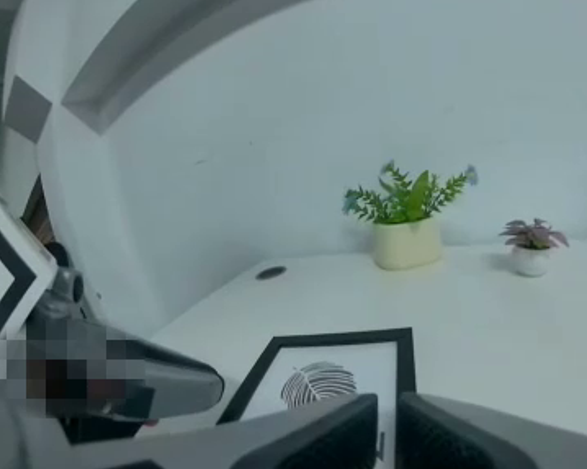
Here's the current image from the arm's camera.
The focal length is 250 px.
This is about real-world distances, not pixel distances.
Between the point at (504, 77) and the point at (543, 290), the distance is 39.8 centimeters.
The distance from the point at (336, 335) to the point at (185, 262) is 72.5 centimeters.
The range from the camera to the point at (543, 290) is 19.5 centimeters.
